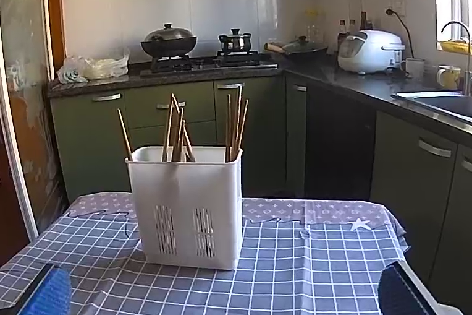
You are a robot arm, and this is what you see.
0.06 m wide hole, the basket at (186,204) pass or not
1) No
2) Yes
1) No
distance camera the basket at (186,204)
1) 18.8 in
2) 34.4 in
1) 18.8 in
